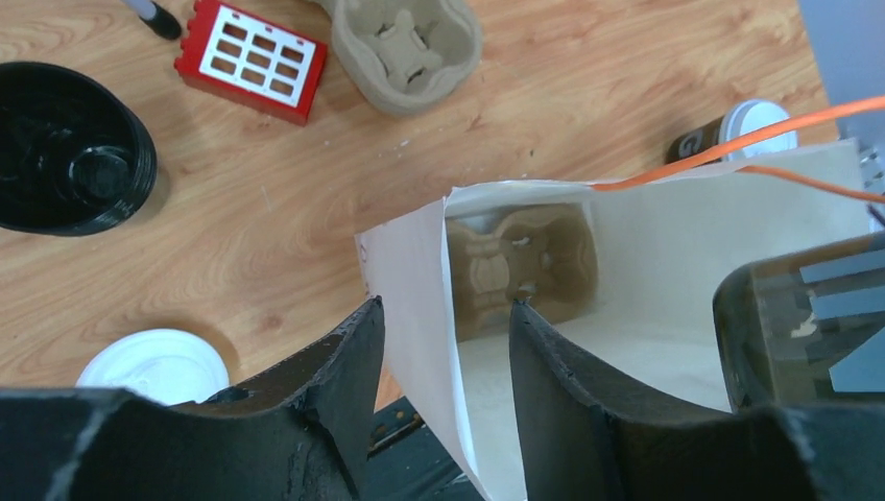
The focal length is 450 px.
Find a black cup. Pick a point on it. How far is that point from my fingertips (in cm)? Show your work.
Where the fingertips would meet: pixel (446, 307), depth ≈ 14.9 cm
Black cup: pixel (78, 153), depth ≈ 30.4 cm
Forward = object depth − fingertip depth = 30.4 − 14.9 = 15.5 cm
Right of the fingertips ≈ -25.2 cm
Down from the fingertips ≈ -8.6 cm
Total distance = √(forward² + right² + down²) = √(15.5² + (-25.2)² + (-8.6)²) = 30.8 cm
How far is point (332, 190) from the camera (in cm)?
39.8
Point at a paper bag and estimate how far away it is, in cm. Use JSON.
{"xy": [684, 229], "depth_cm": 31.6}
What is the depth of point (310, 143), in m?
0.39
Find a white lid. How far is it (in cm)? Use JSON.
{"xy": [161, 362], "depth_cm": 32.8}
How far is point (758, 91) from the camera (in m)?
0.57
